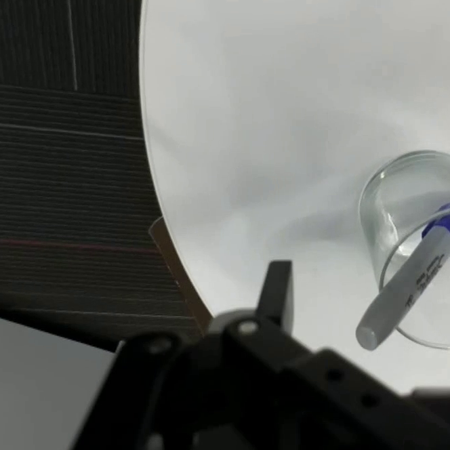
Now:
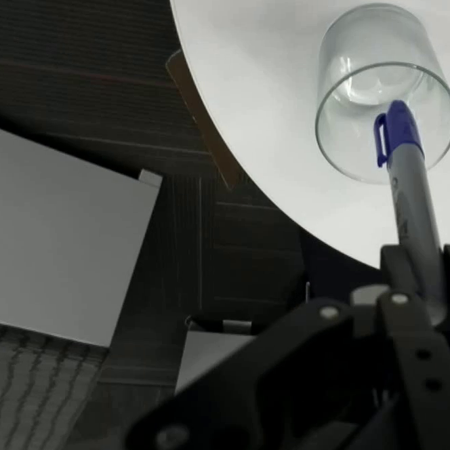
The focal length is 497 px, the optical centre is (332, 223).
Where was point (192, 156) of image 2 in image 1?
[174, 322]
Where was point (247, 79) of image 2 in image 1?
[231, 238]
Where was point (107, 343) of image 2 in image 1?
out of view
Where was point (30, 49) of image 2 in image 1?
[11, 225]
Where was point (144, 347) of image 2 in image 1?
out of view
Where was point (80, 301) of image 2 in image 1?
out of view
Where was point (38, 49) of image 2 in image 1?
[20, 224]
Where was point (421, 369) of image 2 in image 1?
on the gripper
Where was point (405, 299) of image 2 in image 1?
on the gripper
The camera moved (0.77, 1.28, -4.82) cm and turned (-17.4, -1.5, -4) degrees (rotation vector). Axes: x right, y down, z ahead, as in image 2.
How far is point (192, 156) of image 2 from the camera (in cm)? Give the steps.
In image 1: (174, 322)
Lens distortion: small
Without the rotation = (174, 322) rotated by (17.4, 1.5, 4) degrees = (189, 159)
Shift in x = 189 - 192 = -3 px, too small to triangulate
Estimated depth: about 125.3 cm
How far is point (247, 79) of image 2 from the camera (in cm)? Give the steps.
In image 1: (231, 238)
Lens distortion: small
Without the rotation = (231, 238) rotated by (17.4, 1.5, 4) degrees = (245, 77)
Shift in x = 245 - 247 = -2 px, too small to triangulate
Estimated depth: about 35.7 cm
